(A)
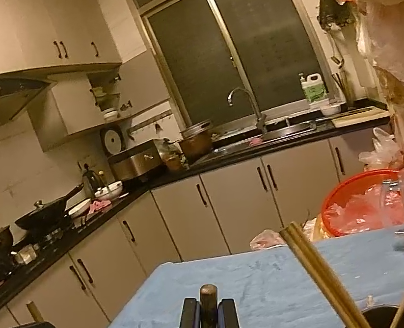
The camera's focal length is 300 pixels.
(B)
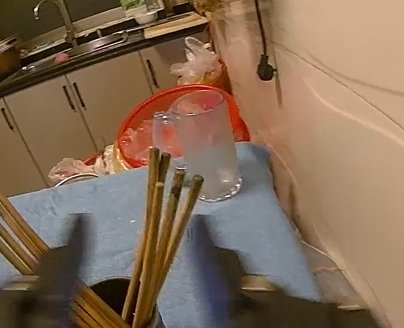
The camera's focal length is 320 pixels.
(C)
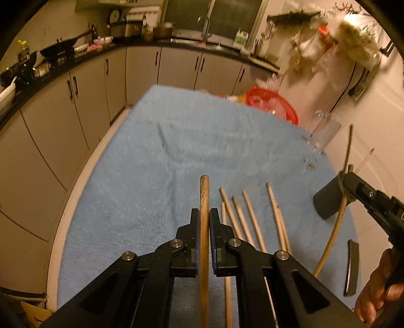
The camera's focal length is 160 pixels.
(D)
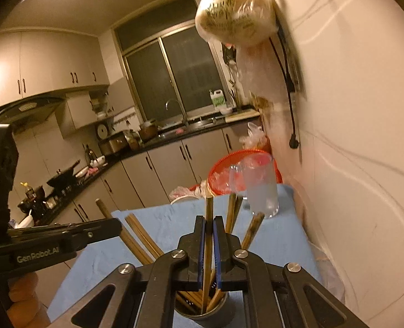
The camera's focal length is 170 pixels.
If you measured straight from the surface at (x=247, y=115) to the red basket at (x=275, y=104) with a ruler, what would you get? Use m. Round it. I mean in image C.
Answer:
0.4m
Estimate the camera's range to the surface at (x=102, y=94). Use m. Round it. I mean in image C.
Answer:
0.9m
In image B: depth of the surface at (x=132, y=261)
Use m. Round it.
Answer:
0.4m
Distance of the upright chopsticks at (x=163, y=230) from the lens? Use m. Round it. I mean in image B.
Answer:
0.2m
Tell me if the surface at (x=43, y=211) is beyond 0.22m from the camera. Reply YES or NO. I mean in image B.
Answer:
YES
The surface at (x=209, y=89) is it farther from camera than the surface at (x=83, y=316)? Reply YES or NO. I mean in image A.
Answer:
YES
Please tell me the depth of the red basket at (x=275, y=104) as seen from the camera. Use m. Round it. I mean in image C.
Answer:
0.7m
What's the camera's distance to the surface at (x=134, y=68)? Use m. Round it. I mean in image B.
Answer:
1.4m
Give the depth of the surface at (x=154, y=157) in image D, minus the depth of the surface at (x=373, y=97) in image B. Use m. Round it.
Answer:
1.3m
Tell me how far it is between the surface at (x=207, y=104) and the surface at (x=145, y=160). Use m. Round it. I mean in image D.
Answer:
1.0m
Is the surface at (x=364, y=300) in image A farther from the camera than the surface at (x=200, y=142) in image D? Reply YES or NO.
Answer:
NO
